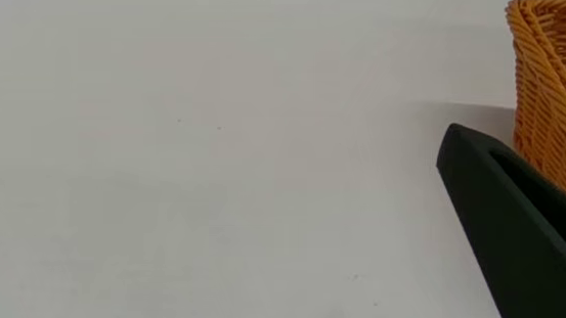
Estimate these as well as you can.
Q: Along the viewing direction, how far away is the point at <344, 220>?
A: 0.41 m.
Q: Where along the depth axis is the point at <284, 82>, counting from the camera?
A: 0.51 m.
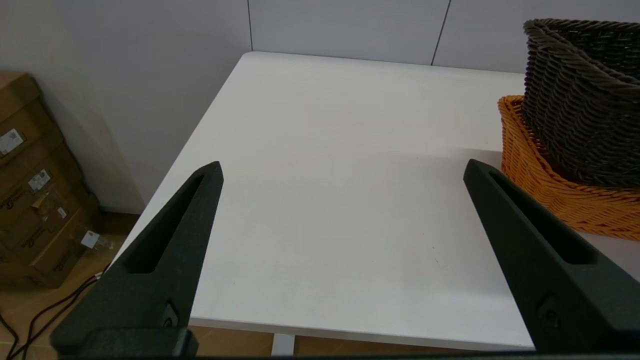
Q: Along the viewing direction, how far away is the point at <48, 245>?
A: 0.91 m.
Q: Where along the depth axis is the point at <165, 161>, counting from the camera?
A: 0.93 m.
